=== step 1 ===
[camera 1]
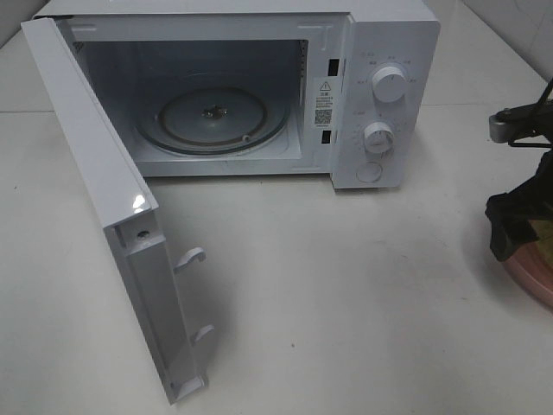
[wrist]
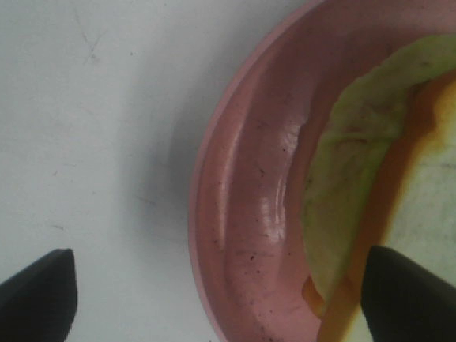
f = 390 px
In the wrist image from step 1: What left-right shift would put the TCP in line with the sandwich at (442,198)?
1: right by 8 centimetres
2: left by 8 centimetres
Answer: 1: right by 8 centimetres
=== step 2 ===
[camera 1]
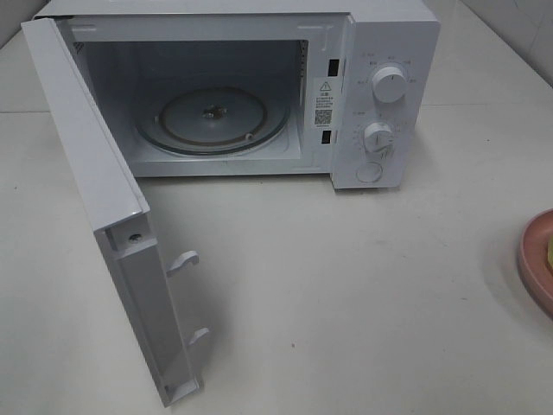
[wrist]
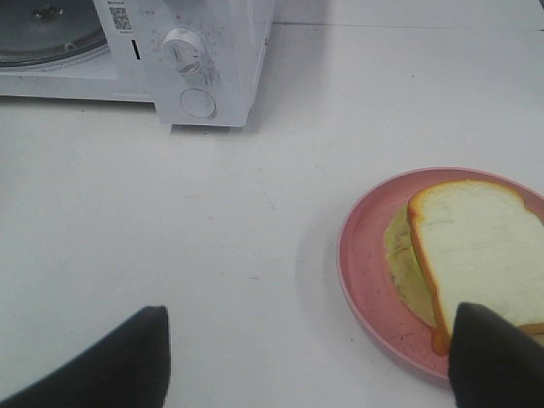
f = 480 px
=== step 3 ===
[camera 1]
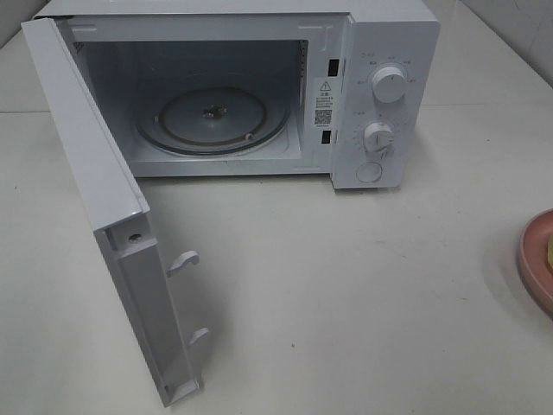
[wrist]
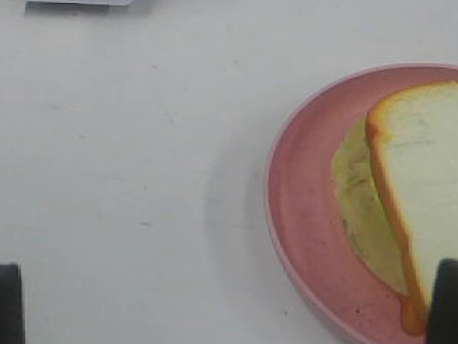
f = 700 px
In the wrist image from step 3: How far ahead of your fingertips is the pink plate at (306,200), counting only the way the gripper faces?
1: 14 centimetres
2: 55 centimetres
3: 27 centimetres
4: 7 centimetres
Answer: 3: 27 centimetres
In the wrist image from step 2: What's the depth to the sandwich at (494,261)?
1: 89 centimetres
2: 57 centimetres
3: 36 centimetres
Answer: 3: 36 centimetres
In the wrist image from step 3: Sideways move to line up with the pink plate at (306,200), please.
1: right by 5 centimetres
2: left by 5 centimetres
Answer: 1: right by 5 centimetres
